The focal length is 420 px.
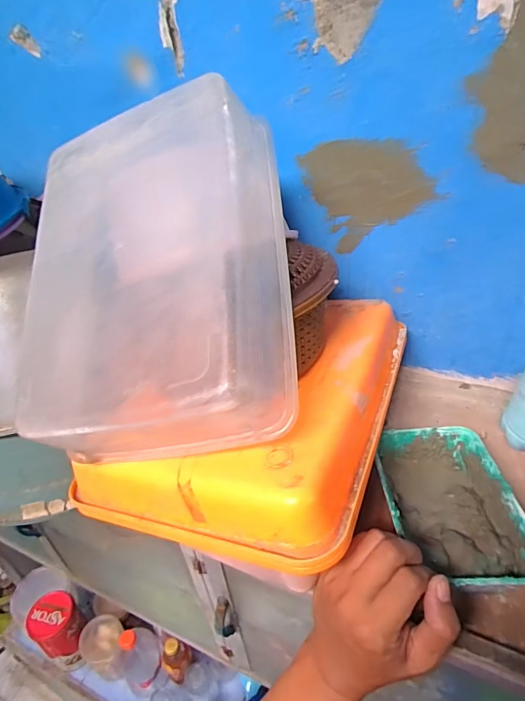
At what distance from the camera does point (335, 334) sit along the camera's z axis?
46.6 centimetres

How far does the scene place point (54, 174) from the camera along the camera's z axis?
37.5 cm

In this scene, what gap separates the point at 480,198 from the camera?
0.43 metres

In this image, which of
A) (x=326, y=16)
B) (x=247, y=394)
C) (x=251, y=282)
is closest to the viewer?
(x=247, y=394)

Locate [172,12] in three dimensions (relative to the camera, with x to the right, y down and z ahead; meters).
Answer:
(-0.095, -0.356, 0.448)

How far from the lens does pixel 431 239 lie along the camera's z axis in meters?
0.47

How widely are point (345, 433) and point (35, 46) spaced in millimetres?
605

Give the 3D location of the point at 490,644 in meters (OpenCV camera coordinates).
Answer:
(0.176, 0.226, 0.328)

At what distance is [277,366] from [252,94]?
0.32 m

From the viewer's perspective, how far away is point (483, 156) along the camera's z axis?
40.7 centimetres

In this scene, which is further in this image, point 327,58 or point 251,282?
point 327,58

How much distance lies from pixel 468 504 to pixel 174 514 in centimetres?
28.2

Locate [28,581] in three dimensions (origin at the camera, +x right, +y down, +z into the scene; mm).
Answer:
(-592, 584, 1073)

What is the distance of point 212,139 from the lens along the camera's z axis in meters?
0.32

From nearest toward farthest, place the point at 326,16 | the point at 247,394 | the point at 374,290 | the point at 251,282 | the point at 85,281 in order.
the point at 247,394, the point at 251,282, the point at 85,281, the point at 326,16, the point at 374,290

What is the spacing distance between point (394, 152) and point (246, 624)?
57.2 cm

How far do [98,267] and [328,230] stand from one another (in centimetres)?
29.0

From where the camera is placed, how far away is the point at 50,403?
305 mm

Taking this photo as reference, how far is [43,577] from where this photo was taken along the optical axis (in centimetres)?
106.6

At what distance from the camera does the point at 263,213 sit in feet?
1.11

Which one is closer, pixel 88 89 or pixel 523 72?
pixel 523 72

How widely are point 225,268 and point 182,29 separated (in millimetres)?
344

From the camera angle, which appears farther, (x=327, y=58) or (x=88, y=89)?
(x=88, y=89)
